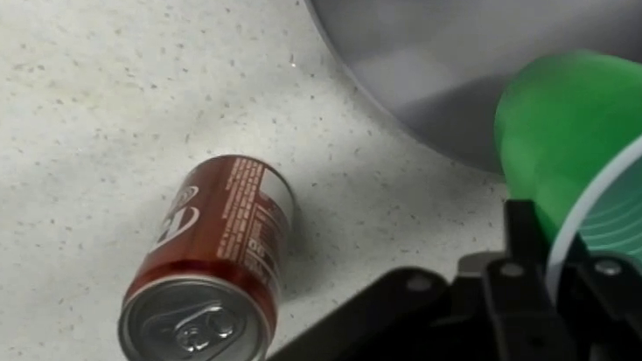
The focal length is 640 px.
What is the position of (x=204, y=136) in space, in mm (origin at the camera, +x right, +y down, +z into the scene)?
(-56, -21, 322)

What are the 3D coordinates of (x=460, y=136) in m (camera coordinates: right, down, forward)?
(0.068, -0.022, 0.307)

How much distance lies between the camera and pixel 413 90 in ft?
0.980

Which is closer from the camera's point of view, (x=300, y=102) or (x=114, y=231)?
(x=300, y=102)

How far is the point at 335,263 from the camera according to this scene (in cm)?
35.2

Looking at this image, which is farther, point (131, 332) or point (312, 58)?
point (312, 58)

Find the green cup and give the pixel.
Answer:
(593, 121)

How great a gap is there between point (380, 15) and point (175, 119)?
0.363 feet

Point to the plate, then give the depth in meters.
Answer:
(409, 32), 0.290 meters

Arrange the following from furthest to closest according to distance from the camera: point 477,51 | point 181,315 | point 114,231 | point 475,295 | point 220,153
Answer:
point 114,231 → point 220,153 → point 477,51 → point 181,315 → point 475,295

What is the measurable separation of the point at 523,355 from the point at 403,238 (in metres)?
0.255

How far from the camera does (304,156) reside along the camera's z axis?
32.5 cm

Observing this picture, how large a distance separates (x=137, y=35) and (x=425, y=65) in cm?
13.1

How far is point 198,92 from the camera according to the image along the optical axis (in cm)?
31.2

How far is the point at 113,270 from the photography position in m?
0.360

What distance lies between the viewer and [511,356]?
0.296 feet

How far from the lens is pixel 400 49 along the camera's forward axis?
292mm

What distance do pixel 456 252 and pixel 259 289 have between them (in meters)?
0.140

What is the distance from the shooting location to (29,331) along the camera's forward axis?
14.98 inches
